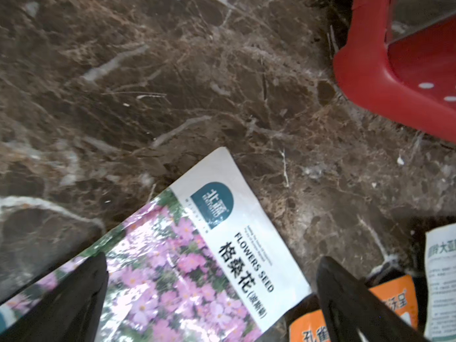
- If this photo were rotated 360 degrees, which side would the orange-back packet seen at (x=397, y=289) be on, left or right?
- right
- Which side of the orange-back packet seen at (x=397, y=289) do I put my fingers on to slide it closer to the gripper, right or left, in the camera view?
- right
